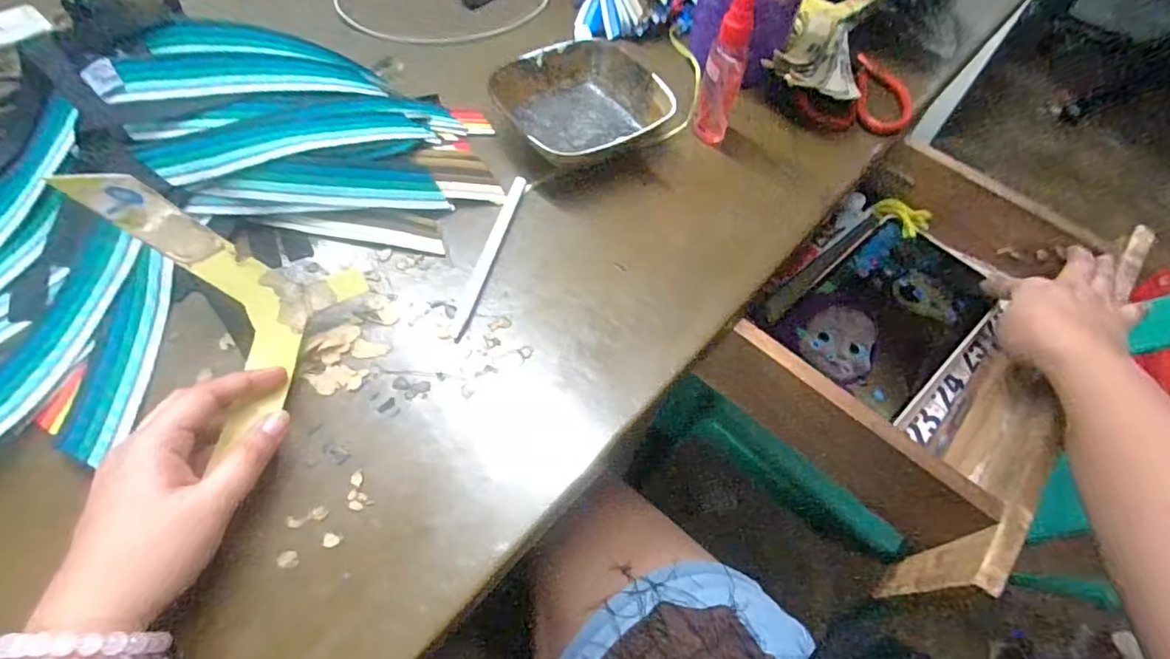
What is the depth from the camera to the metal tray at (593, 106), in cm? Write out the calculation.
Edge pixels: (492, 100), (677, 101)
Real size across the line of sight ≈ 15.1 cm
Apparent size = sqrt((677 - 492)^2 + (101 - 100)^2) = 185 px
Focal length ≈ 540 px
Distance = focal length * real size / apparent size = 540 * 15.1 / 185 = 44.1 cm
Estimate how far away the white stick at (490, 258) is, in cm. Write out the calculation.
Edge pixels: (521, 177), (453, 339)
Real size across the line of sight ≈ 12.7 cm
Apparent size = sqrt((521 - 453)^2 + (339 - 177)^2) = 176 px
Distance = focal length * real size / apparent size = 540 * 12.7 / 176 = 39.0 cm
